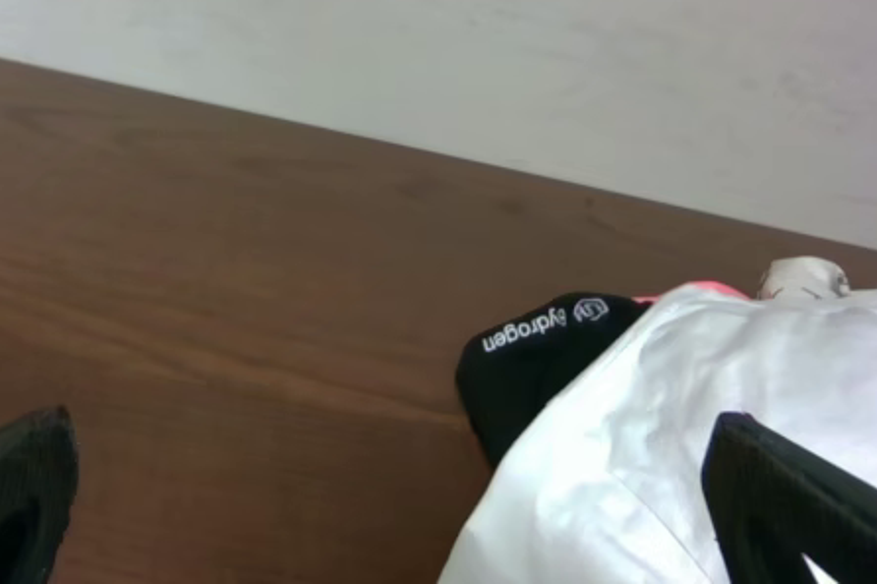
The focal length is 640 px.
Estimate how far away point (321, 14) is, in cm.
57.1
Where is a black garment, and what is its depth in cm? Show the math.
Position in the image: (524, 358)
Edges: (505, 324), (568, 384)
Size in pixels = sqrt((568 - 505)^2 + (384 - 324)^2) = 87 px
True size: about 4.7 cm
Depth = focal length * true size / size in pixels = 640 * 4.7 / 87 = 34.6 cm
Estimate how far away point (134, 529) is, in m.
0.248
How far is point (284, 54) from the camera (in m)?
0.592
